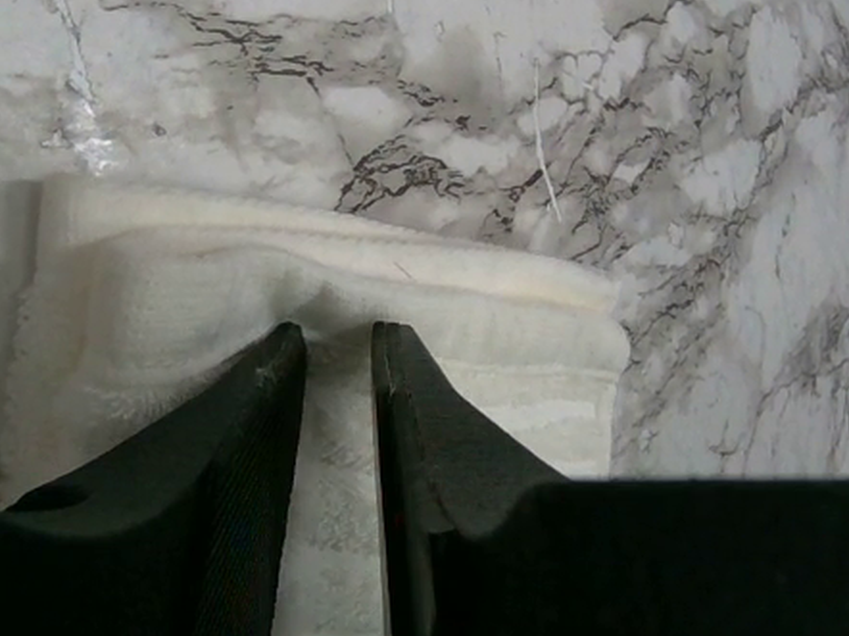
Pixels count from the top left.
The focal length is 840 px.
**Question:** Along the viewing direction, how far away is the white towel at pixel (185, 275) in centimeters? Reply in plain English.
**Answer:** Roughly 12.9 cm.

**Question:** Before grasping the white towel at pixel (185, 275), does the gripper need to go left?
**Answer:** Yes

